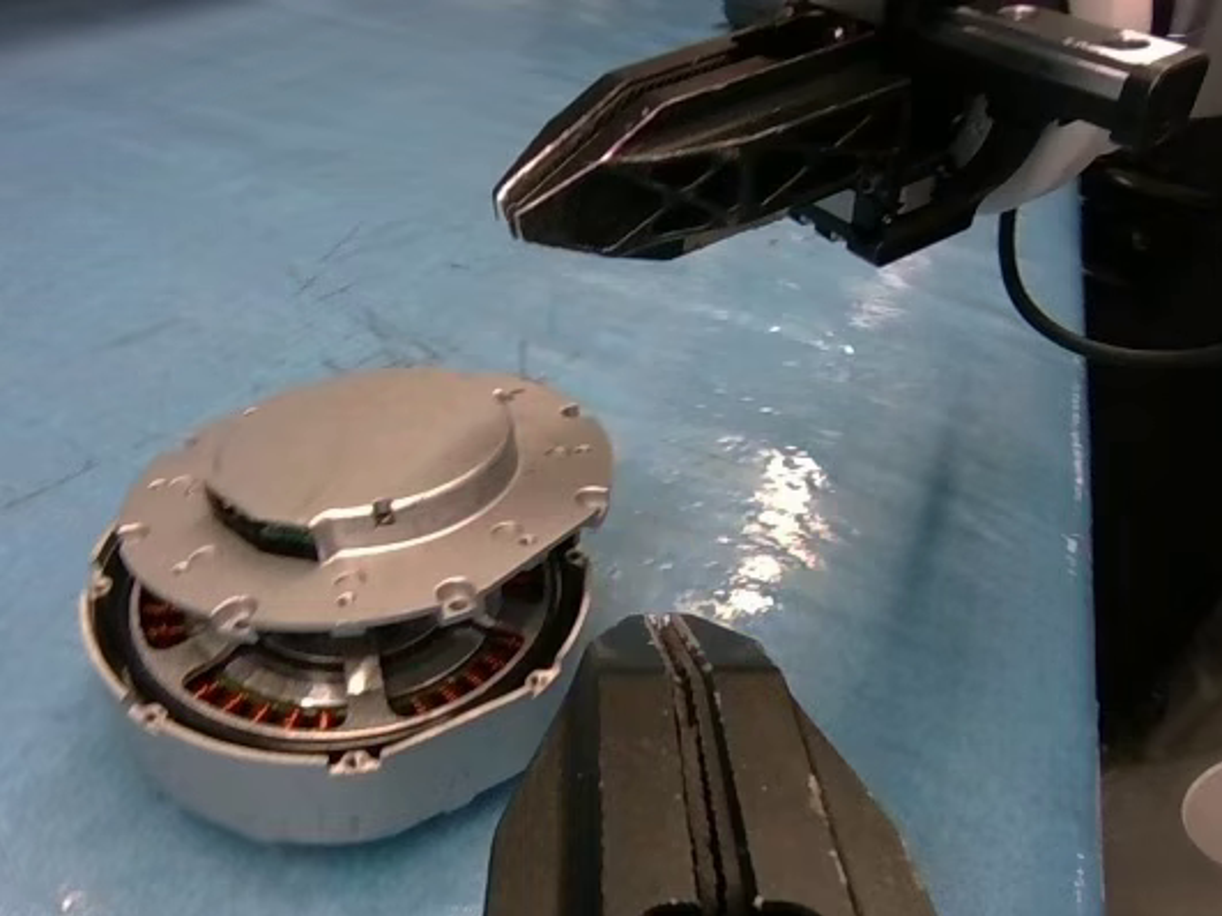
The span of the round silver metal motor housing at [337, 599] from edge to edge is 4 in.
